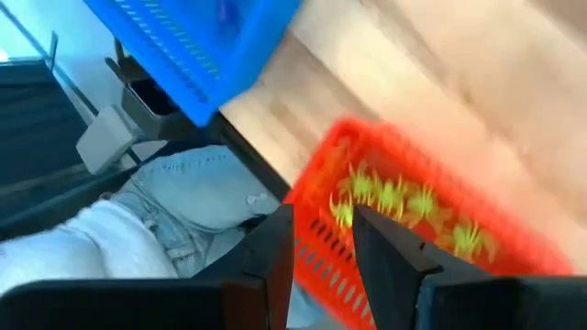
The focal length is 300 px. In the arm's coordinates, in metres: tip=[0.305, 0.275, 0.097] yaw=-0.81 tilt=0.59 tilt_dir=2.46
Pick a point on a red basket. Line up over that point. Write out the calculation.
Red basket: pixel (353, 143)
Where the gripper would land: (401, 142)
Offset right in the image ≈ -0.021 m
Offset up in the image ≈ 0.003 m
Image right, in the arm's axes = (cos(yaw), sin(yaw)) = (cos(-0.81), sin(-0.81)) = (0.689, -0.724)
Image up, in the arm's axes = (-sin(yaw), cos(yaw)) = (0.724, 0.689)
Move = offset right · image right + offset up · image up = -0.021 · (0.689, -0.724) + 0.003 · (0.724, 0.689) = (-0.012, 0.017) m
Goal = tip + move = (0.305, 0.275) + (-0.012, 0.017) = (0.293, 0.292) m
Length of the move = √((-0.012)² + 0.017²) = 0.021 m
Lined up before moving (within 0.02 m)? 0.021 ≥ 0.02, so no
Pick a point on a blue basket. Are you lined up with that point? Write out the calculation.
Blue basket: pixel (203, 42)
Where the gripper would land: (401, 142)
Offset right in the image ≈ -0.165 m
Offset up in the image ≈ 0.053 m
Image right, in the arm's axes = (cos(yaw), sin(yaw)) = (cos(-0.81), sin(-0.81)) = (0.689, -0.724)
Image up, in the arm's axes = (-sin(yaw), cos(yaw)) = (0.724, 0.689)
Move = offset right · image right + offset up · image up = -0.165 · (0.689, -0.724) + 0.053 · (0.724, 0.689) = (-0.075, 0.156) m
Goal = tip + move = (0.305, 0.275) + (-0.075, 0.156) = (0.230, 0.431) m
Length of the move = √((-0.075)² + 0.156²) = 0.173 m
Lined up (within 0.02 m)? 0.173 ≥ 0.02, so no
